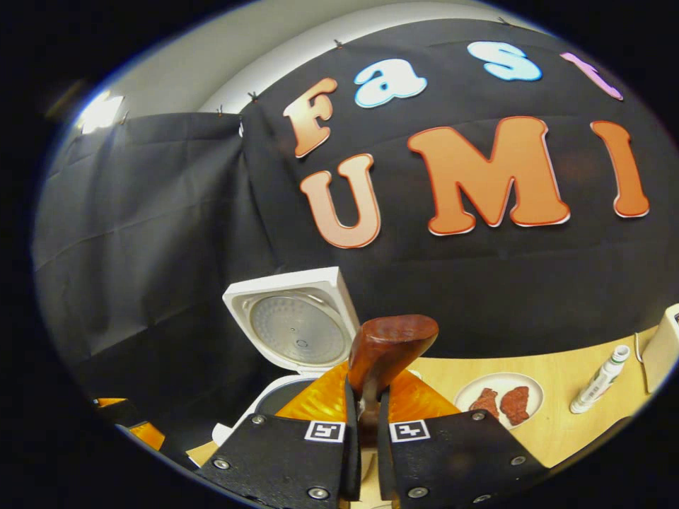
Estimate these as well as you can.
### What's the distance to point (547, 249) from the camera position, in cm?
About 34.8 centimetres.

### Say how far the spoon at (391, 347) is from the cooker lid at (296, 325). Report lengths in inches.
It comes to 10.7 inches.

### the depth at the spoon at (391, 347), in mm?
Close to 73 millimetres.

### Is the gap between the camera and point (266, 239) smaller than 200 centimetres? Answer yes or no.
yes

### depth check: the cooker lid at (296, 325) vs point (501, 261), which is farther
Point (501, 261) is the more distant one.

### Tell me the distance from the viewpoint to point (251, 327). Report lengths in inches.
The depth is 13.4 inches.

